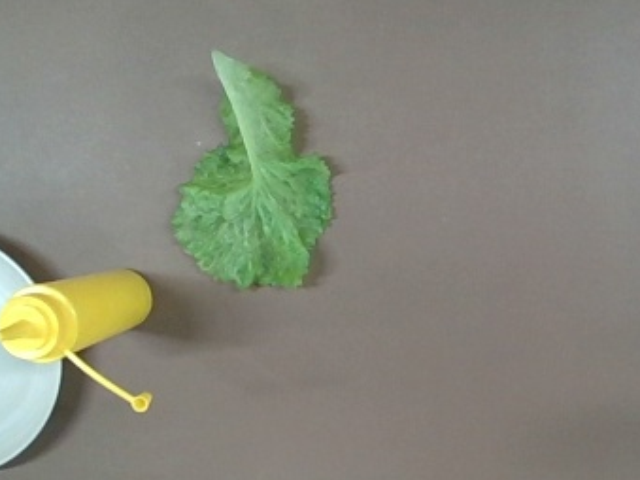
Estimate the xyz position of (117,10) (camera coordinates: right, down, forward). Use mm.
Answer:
(-149, -170, 573)

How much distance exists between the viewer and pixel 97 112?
0.580 metres

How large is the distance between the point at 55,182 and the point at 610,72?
428 millimetres

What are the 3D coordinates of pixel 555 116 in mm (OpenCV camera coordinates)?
(175, -91, 537)

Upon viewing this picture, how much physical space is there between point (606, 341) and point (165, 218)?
0.353m

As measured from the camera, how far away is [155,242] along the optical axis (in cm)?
58.1

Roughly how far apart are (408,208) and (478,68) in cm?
11.4

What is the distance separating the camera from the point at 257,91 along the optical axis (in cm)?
55.4

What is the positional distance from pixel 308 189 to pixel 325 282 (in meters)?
0.072

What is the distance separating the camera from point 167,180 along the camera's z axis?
22.70 inches

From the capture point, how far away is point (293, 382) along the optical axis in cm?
57.3

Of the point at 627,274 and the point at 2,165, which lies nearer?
the point at 627,274

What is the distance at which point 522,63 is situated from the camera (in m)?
0.538

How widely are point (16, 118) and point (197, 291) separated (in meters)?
0.191

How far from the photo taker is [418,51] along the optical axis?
547mm

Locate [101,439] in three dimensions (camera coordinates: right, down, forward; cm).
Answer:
(-17.7, 16.2, 59.6)

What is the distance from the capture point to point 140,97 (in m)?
0.575

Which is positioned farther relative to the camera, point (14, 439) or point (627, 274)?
point (14, 439)

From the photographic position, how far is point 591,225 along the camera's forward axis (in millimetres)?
537

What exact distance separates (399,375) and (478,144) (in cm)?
18.6
